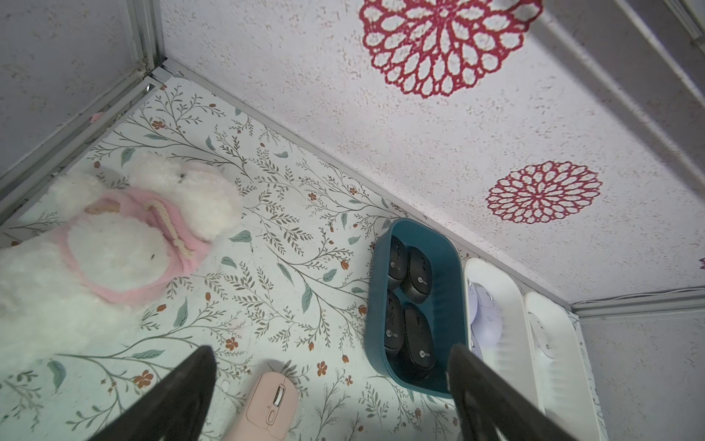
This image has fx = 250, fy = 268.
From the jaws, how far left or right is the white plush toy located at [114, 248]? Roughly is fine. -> left 6 inches
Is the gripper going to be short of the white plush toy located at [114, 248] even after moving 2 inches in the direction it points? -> yes
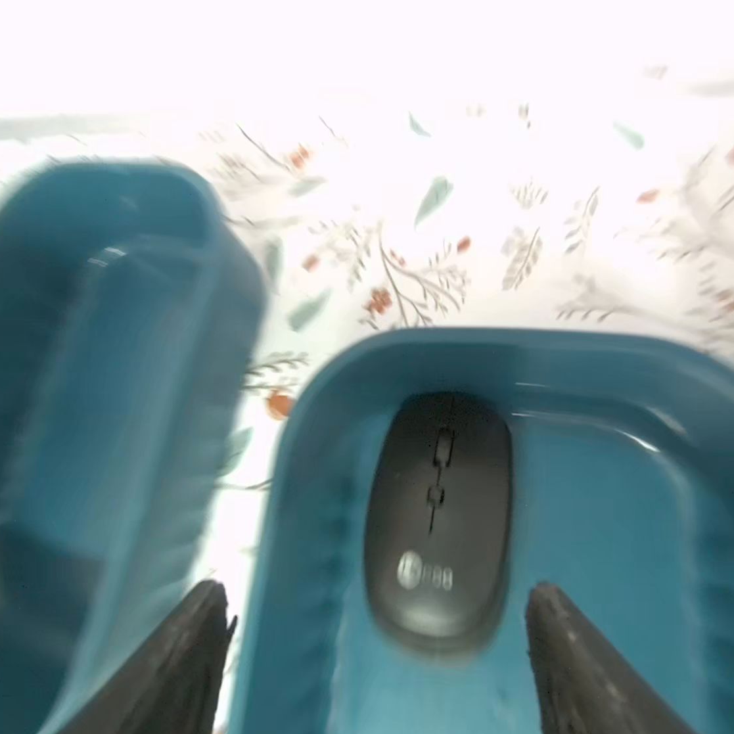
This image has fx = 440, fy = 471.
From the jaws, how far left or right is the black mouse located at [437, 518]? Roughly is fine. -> right 1 inch
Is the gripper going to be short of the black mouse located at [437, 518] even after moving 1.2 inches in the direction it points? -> yes
